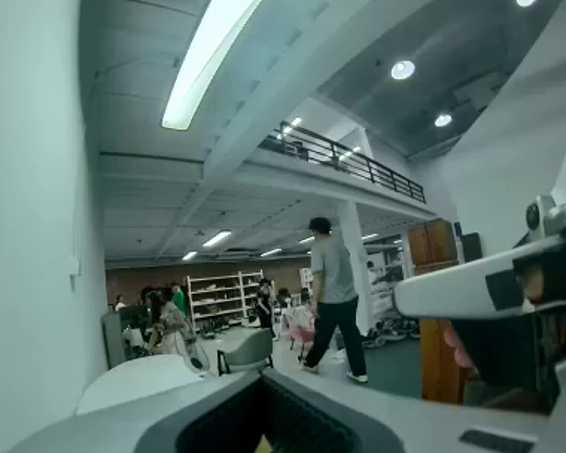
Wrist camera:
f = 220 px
The picture puts the spot at 222,197 at a depth of 351 cm.
The picture puts the spot at 450,213 at a depth of 688 cm.
The picture puts the spot at 85,312 at a depth of 96 cm.
The picture puts the spot at 116,149 at a depth of 180 cm.
The picture puts the spot at 392,76 at a depth of 445 cm.
The picture puts the spot at 91,330 at a depth of 104 cm.
